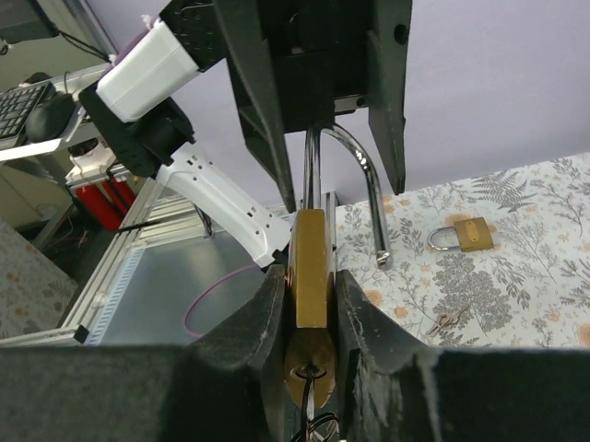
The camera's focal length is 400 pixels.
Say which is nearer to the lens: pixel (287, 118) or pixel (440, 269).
pixel (287, 118)
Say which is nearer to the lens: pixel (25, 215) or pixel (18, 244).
pixel (18, 244)
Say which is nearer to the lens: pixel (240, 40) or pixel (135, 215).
pixel (240, 40)
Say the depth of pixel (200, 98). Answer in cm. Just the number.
76.4
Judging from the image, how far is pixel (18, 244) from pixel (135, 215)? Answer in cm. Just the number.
149.2
